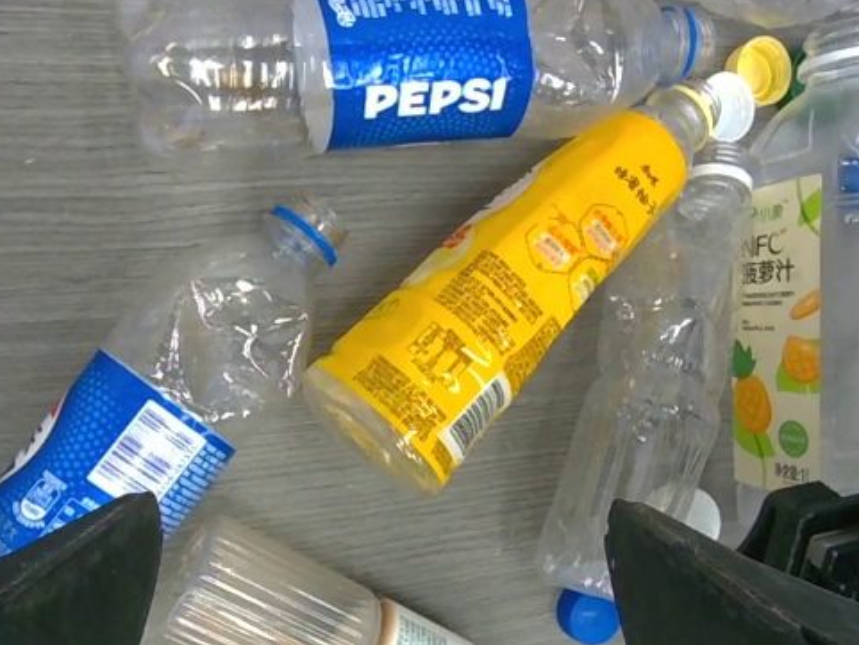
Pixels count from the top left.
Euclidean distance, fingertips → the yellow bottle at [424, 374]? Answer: Close to 11.9 centimeters.
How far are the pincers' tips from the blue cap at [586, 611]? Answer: 24.3 centimeters.
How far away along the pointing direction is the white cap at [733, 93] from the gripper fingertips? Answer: The white cap at [733, 93]: 25.6 centimeters.
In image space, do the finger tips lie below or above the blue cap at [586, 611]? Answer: In the frame, the finger tips are above the blue cap at [586, 611].
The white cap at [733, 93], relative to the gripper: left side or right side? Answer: I'd say right.
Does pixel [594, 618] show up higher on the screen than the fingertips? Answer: No.
